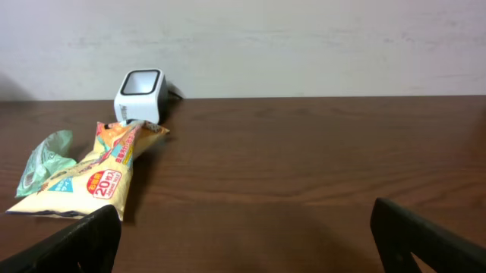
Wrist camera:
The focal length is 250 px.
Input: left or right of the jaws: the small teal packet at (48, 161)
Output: Left
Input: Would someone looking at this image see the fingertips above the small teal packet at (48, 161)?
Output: No
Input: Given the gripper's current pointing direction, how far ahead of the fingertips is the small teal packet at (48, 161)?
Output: Roughly 8.8 in
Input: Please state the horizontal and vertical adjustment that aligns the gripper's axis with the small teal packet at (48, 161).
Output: 10.8 in to the left, 4.2 in down
